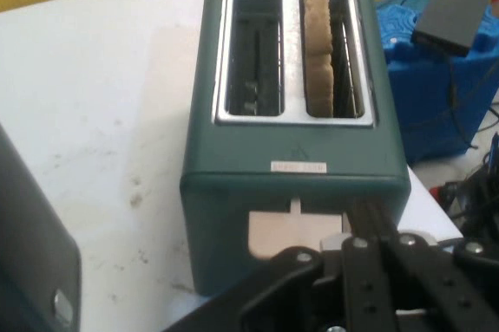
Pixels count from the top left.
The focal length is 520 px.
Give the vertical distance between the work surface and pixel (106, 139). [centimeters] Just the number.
0.0
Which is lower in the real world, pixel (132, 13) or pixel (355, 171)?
pixel (132, 13)
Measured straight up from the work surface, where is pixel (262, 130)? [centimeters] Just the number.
15.7
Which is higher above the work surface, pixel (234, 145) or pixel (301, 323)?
pixel (301, 323)
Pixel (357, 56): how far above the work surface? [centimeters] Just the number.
15.8
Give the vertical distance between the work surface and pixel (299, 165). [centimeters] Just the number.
15.7
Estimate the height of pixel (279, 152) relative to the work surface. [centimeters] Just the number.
15.7
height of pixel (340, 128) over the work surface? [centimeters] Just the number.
15.7
